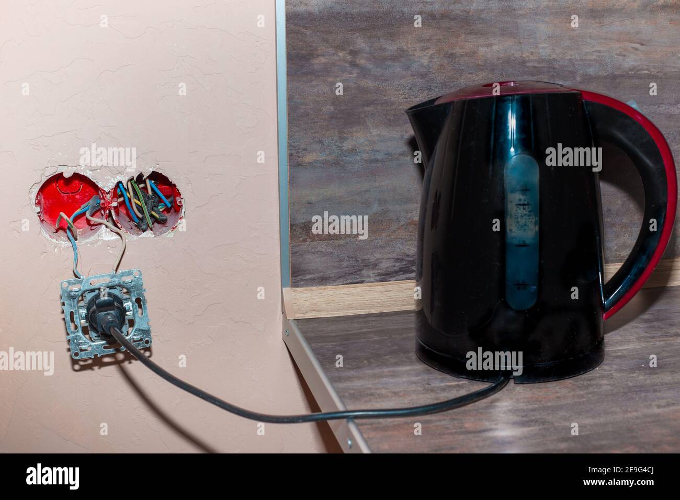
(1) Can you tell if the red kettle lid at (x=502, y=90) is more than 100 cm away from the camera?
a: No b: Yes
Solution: a
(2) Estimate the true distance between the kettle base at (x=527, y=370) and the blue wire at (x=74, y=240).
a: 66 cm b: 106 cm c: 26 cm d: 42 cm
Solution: d
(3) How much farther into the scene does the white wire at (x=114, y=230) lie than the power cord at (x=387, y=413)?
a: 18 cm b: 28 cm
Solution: a
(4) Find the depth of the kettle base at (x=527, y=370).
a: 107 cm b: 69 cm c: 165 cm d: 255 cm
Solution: b
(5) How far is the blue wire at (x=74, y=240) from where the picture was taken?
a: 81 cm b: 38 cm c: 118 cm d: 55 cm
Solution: a
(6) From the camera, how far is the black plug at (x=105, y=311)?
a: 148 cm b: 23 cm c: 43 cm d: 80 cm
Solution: d
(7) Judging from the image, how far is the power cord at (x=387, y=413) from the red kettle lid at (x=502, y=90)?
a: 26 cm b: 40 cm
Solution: a
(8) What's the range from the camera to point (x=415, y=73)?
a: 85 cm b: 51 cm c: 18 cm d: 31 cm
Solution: a
